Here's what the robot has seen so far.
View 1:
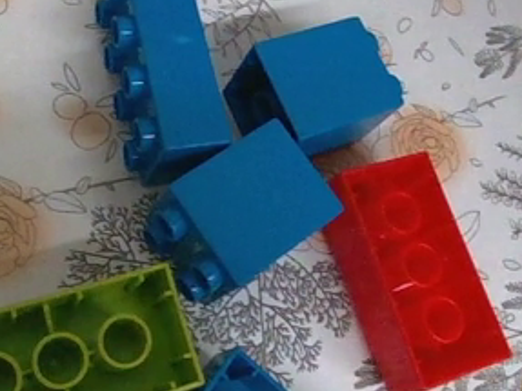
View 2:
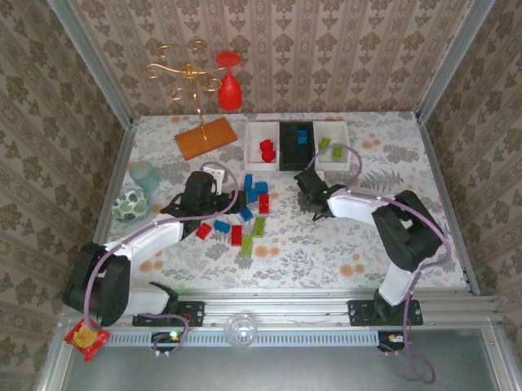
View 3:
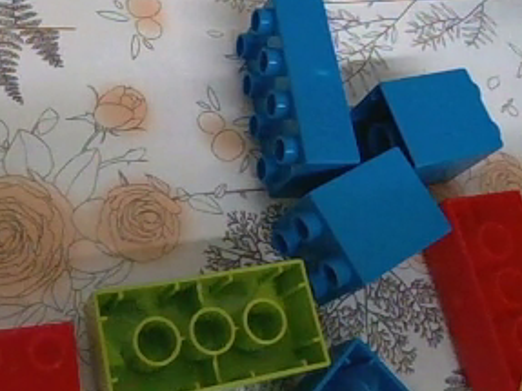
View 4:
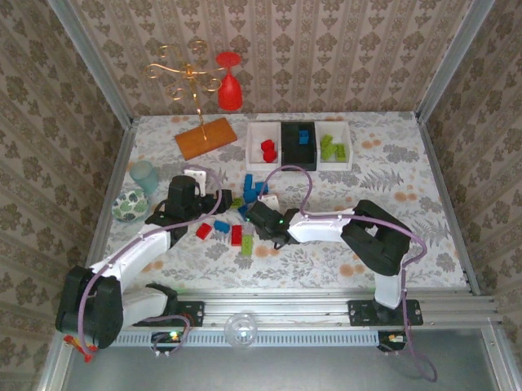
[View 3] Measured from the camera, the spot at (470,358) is 24.1 cm away.
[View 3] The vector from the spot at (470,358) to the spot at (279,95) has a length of 10.6 cm.
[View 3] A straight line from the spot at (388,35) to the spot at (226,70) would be 7.6 cm long.
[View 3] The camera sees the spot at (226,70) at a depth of 25.8 cm.
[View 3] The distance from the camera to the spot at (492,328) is 23.1 cm.
